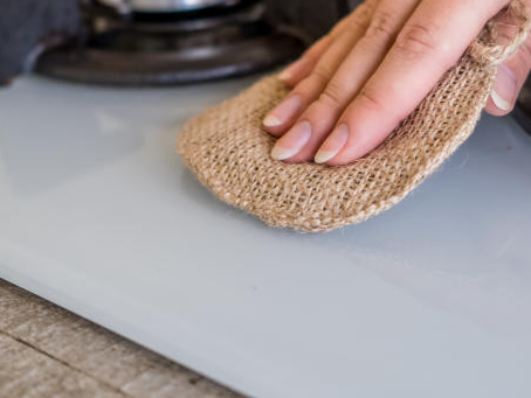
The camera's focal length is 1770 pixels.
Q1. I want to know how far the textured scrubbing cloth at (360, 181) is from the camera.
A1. ~53.0 cm

